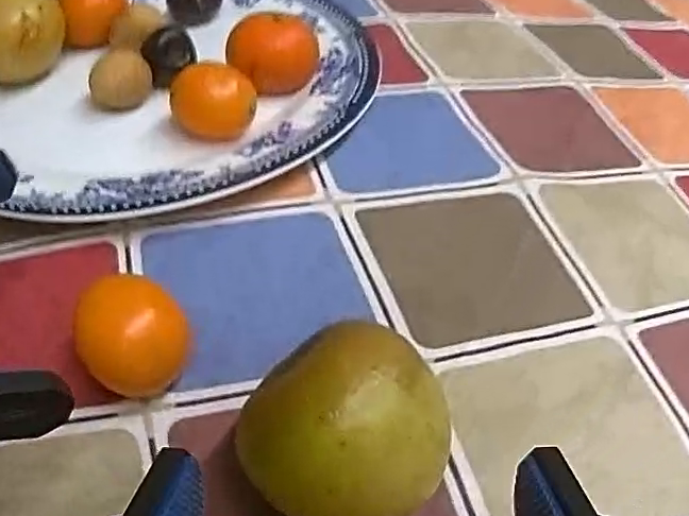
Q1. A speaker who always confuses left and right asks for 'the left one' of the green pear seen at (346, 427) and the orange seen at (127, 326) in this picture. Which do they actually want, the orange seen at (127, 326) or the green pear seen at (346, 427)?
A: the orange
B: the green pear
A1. B

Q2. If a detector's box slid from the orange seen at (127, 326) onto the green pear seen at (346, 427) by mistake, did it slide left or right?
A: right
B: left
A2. A

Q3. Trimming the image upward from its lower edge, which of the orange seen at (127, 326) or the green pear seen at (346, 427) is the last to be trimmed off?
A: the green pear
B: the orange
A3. B

